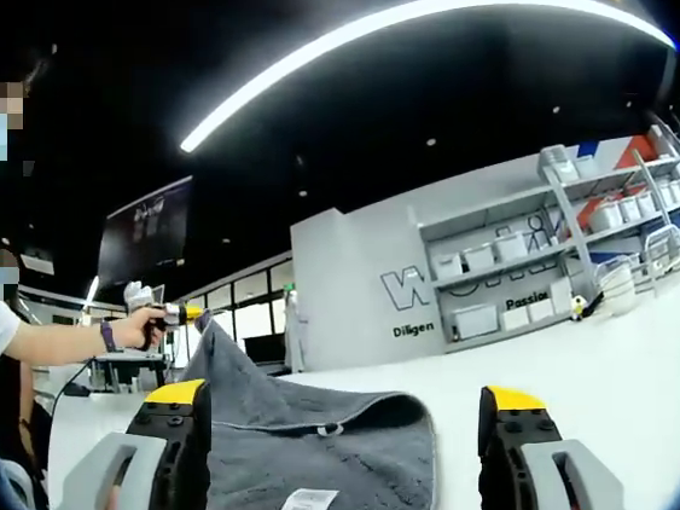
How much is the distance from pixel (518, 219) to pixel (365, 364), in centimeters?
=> 242.9 centimeters
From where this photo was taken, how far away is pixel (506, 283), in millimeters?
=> 2272 millimeters
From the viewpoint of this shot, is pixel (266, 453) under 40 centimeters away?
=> yes
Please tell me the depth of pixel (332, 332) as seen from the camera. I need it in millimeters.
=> 2954 millimeters
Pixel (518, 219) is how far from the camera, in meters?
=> 2.344 meters
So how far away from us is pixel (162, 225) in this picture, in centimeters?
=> 77.1 centimeters
